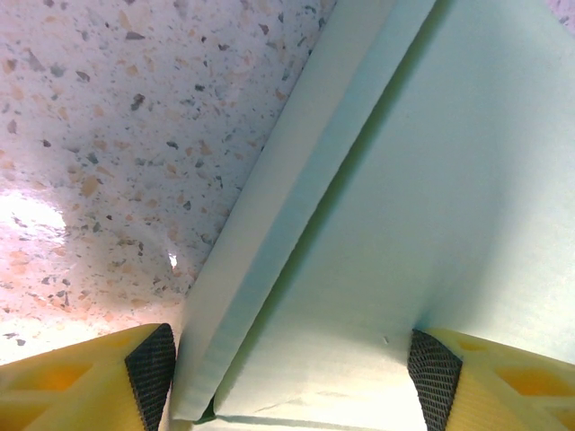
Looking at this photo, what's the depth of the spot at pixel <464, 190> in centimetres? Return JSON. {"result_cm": 7.6}
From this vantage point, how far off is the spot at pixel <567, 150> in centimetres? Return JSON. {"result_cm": 8.1}
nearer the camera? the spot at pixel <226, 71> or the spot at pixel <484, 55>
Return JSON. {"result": "spot at pixel <484, 55>"}
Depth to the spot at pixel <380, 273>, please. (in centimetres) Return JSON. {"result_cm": 7.7}
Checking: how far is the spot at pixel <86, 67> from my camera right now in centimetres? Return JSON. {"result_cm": 7.8}
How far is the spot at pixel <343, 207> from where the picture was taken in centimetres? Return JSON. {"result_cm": 6.8}
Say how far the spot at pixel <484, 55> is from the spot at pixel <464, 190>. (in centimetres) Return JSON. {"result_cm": 2.7}
